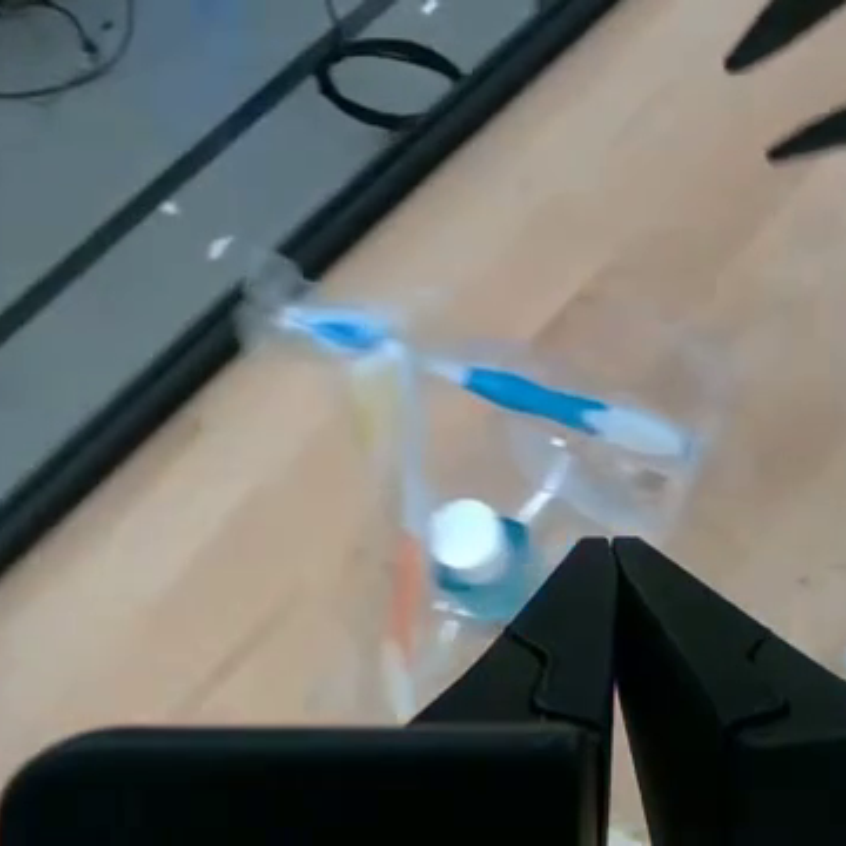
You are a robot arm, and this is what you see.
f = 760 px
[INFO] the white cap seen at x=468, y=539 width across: 0.024 m
